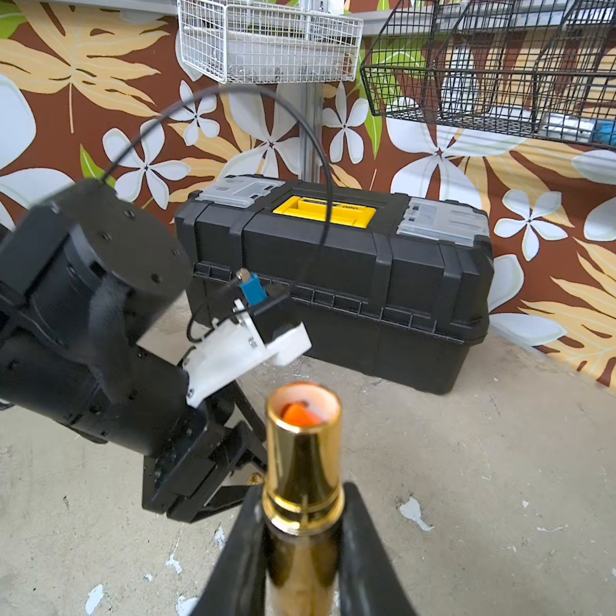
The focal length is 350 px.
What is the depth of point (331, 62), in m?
0.576
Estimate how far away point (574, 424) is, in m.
0.411
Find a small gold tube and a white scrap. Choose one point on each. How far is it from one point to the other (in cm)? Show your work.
Small gold tube: at (302, 488), depth ≈ 7.3 cm
White scrap: at (411, 507), depth ≈ 32.9 cm
Gap across the image ≈ 17.8 cm
Depth gap = 32.9 - 7.3 = 25.6 cm
Straight-line distance = √(gap across the image² + depth gap²) = √(17.8² + 25.6²) = 31.2 cm
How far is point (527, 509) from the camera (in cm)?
33.0
